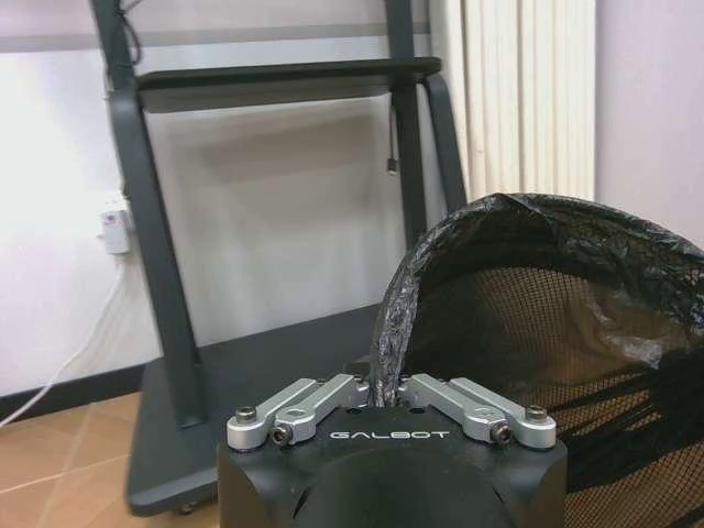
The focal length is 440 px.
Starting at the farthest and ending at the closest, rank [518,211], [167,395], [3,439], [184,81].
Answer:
[3,439], [167,395], [184,81], [518,211]

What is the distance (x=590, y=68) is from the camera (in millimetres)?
964

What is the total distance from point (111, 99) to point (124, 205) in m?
0.282

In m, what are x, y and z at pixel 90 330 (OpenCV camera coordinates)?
(-0.550, 0.125, 0.898)

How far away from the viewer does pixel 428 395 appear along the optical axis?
179 mm

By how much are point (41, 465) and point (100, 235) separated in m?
0.426

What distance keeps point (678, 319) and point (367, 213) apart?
32.14 inches

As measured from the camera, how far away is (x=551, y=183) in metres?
0.998

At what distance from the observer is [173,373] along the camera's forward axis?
0.641 metres

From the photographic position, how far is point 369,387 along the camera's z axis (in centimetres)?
19.3

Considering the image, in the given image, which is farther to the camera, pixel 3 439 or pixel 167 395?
pixel 3 439

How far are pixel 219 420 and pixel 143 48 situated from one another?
695 mm

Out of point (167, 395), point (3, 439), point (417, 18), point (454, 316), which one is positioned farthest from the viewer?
point (417, 18)

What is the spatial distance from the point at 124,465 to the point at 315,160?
69.2 cm

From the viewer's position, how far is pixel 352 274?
105.8cm

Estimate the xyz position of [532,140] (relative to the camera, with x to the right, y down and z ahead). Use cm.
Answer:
(39.9, -29.1, 95.9)

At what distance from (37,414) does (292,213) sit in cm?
67.6

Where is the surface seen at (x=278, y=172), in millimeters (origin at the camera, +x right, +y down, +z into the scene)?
(-164, -216, 946)

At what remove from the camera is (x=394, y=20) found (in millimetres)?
846

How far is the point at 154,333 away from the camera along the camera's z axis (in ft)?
3.075

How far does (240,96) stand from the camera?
0.715 meters

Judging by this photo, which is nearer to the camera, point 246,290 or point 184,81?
point 184,81

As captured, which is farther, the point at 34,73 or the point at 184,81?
the point at 34,73
